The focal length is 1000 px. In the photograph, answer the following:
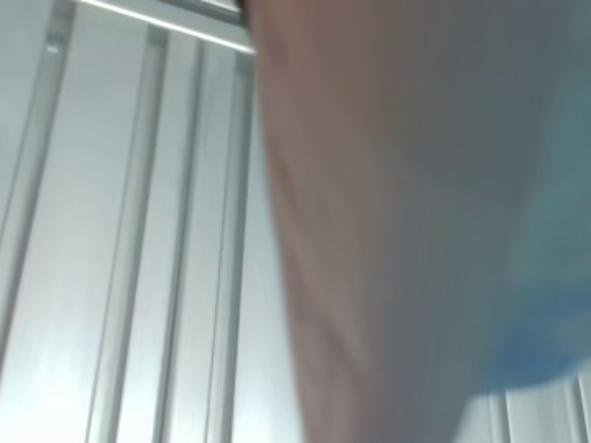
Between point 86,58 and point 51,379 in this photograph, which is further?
point 86,58

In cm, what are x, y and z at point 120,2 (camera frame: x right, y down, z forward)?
(-7.5, -9.5, 43.4)

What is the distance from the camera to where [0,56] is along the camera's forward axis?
15.64 inches

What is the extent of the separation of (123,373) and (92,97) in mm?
115

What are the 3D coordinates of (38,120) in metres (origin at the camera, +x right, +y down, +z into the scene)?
(-0.098, -0.039, 0.390)

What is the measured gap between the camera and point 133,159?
1.310 ft

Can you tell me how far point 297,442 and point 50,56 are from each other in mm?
180

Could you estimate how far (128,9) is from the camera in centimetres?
43.5

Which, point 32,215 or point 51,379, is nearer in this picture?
point 51,379

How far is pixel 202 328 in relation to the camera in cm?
37.7

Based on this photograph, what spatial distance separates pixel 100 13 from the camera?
0.428 meters

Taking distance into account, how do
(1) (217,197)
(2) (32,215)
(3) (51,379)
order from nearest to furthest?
(3) (51,379) < (2) (32,215) < (1) (217,197)

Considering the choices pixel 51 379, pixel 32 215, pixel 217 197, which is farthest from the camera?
pixel 217 197

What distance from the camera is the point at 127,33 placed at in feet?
1.405

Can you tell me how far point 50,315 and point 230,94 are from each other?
13.2cm

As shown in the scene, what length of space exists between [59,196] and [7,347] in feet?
0.204

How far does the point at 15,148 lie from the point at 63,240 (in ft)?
0.134

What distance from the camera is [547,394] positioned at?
1.408 feet

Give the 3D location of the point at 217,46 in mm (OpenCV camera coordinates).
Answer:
(-35, -78, 446)

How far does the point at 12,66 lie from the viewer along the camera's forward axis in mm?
398

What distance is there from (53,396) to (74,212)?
0.070 m

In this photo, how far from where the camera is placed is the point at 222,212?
40.5 centimetres
